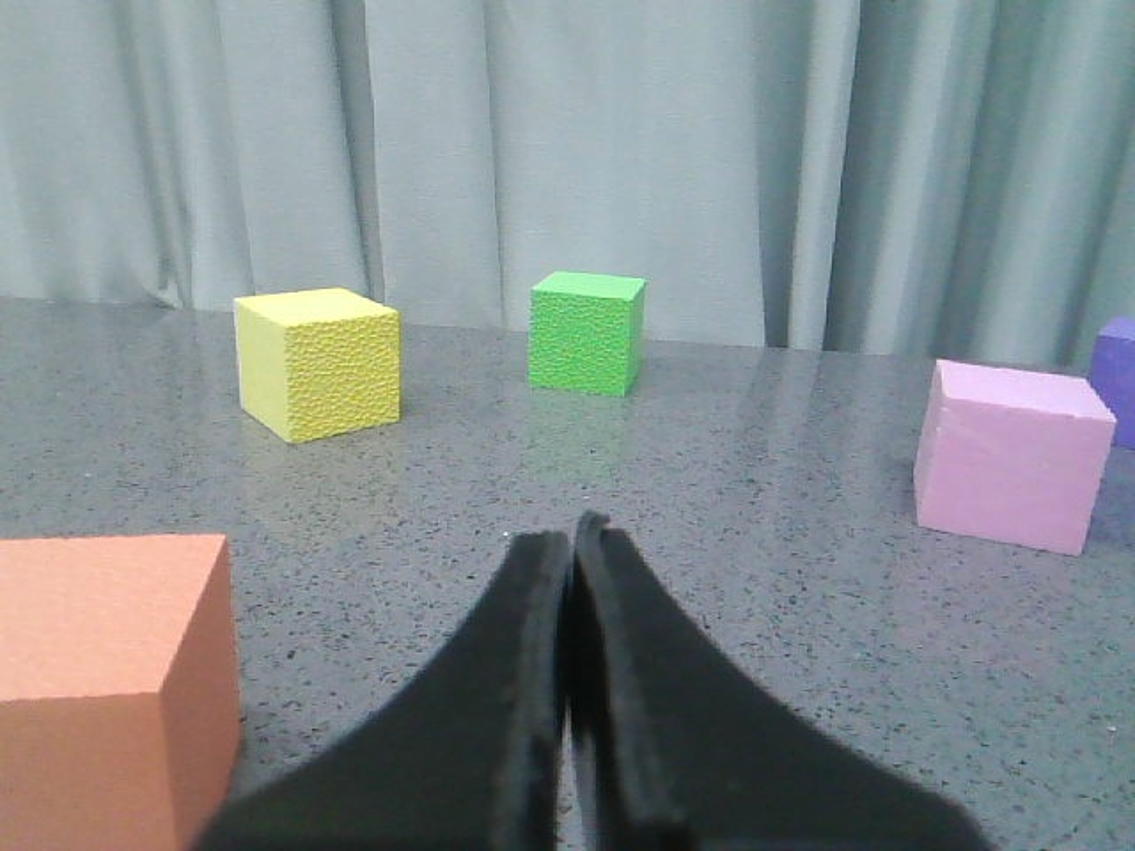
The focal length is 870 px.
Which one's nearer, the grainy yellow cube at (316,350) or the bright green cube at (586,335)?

grainy yellow cube

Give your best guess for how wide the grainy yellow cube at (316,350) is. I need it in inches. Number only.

3.2

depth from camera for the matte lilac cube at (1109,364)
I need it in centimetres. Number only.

47.7

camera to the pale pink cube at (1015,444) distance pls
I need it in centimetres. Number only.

35.0

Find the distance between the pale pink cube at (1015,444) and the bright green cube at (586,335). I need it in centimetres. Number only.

23.7

